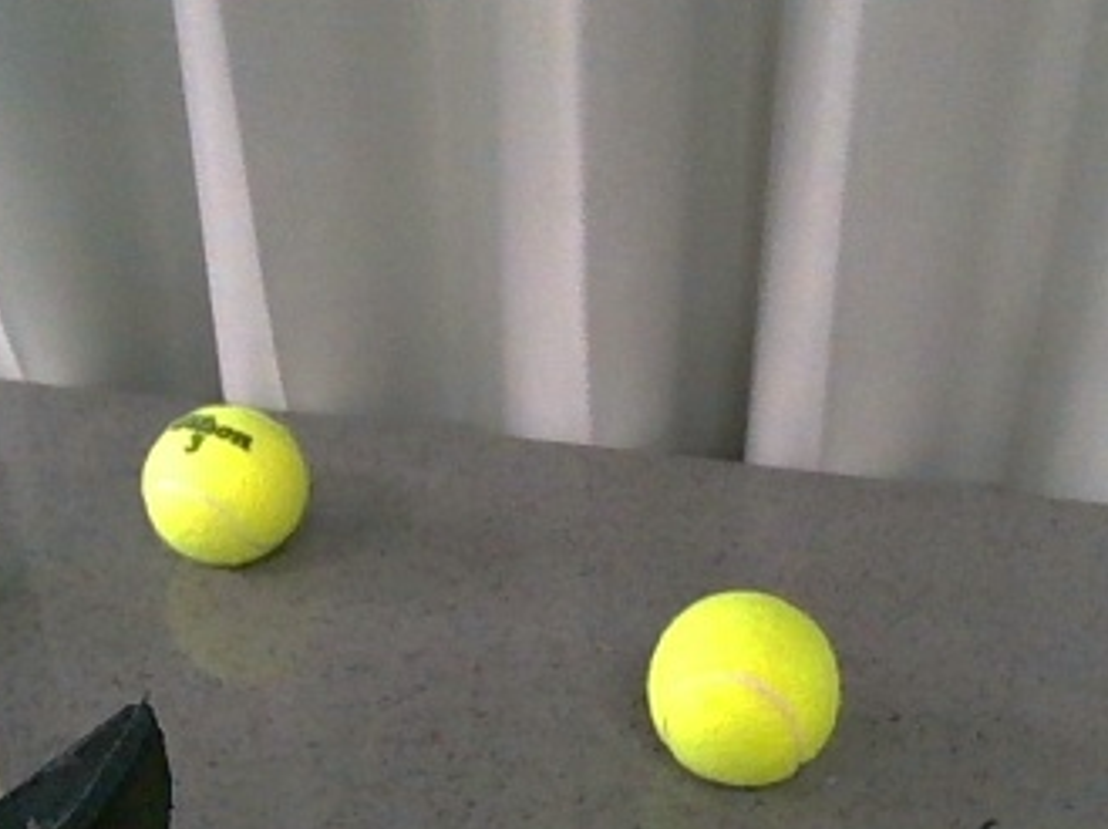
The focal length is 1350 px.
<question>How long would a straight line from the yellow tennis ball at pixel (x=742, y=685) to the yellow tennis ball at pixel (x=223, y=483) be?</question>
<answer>The Euclidean distance from the yellow tennis ball at pixel (x=742, y=685) to the yellow tennis ball at pixel (x=223, y=483) measures 0.235 m.</answer>
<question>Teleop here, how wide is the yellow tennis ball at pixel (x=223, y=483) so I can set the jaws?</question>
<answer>The width of the yellow tennis ball at pixel (x=223, y=483) is 0.067 m.</answer>
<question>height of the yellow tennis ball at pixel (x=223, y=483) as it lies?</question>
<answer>As it sits, the yellow tennis ball at pixel (x=223, y=483) is 0.064 m tall.</answer>
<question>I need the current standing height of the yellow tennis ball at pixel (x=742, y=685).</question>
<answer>In this pose, the height of the yellow tennis ball at pixel (x=742, y=685) is 0.062 m.</answer>
